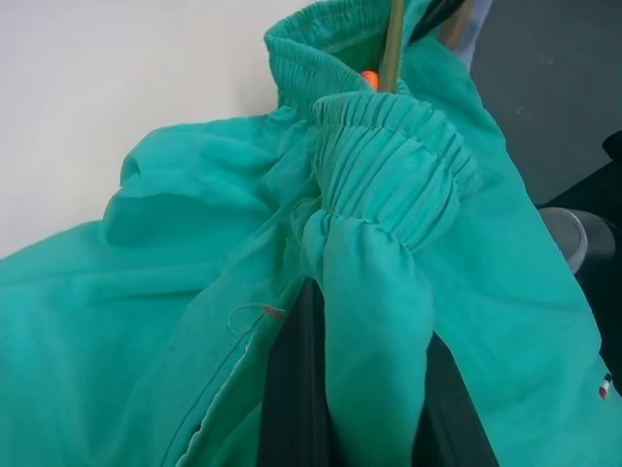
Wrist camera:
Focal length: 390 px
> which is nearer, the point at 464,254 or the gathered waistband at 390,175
the gathered waistband at 390,175
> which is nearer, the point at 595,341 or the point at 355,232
the point at 355,232
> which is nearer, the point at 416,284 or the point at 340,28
the point at 416,284
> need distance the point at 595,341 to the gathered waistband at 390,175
94 millimetres
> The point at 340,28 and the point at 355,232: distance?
119 millimetres
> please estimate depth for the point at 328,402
62 millimetres
